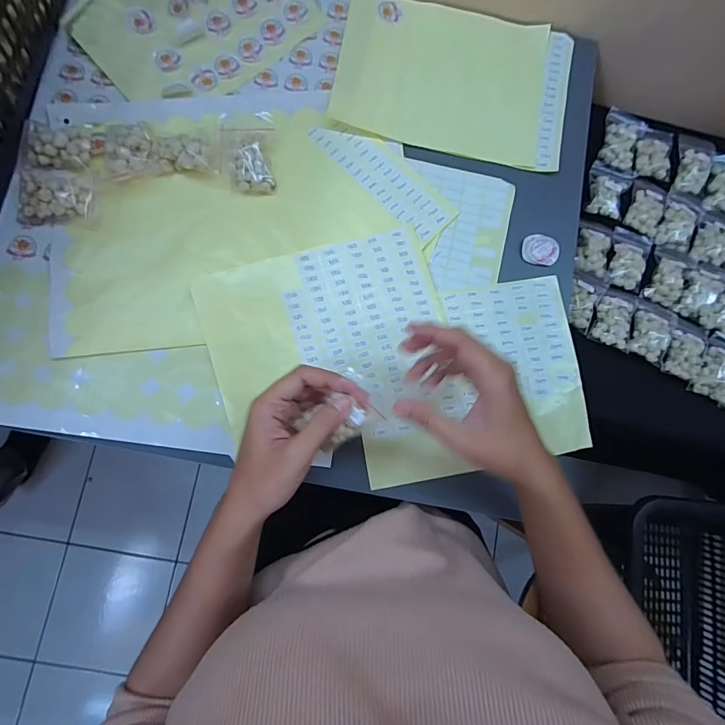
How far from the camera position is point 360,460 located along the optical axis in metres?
0.349

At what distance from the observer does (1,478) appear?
3.452 feet

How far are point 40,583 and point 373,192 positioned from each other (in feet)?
4.635

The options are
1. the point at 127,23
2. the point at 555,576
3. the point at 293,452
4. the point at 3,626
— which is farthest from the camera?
the point at 3,626

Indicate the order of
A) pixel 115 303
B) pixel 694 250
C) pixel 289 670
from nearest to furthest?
pixel 289 670 → pixel 115 303 → pixel 694 250

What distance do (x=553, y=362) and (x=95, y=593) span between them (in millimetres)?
1473

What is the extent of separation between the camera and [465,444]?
0.271 meters

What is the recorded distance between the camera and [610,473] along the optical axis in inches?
49.59

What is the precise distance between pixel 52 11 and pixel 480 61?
40.9 cm

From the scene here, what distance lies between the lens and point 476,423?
27.2 cm

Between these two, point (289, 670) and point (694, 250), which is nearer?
point (289, 670)

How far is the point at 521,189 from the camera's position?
0.394m

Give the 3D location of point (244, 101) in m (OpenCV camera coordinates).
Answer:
(-0.113, -0.252, 0.387)

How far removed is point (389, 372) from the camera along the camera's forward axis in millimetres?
359

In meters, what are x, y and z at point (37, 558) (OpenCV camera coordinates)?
(-0.914, 0.552, 1.132)

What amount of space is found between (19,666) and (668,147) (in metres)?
1.787

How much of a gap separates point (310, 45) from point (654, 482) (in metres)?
1.382

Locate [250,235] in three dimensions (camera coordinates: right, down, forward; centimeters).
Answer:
(-10.2, -11.6, 36.6)

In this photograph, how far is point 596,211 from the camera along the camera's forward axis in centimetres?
46.3

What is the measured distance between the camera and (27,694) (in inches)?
42.41

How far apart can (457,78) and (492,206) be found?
141 mm

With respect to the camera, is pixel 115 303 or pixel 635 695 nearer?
pixel 635 695
